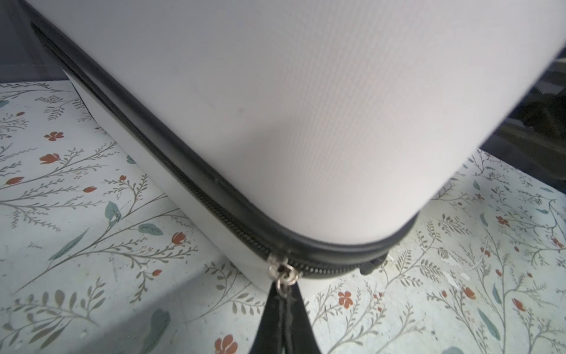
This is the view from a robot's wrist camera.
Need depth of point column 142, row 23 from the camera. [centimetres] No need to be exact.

7

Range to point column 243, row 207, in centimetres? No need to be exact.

8

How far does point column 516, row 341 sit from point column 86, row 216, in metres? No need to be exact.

0.41

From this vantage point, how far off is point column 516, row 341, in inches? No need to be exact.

7

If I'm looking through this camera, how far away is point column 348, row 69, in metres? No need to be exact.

0.04

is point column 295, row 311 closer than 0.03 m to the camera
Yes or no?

no

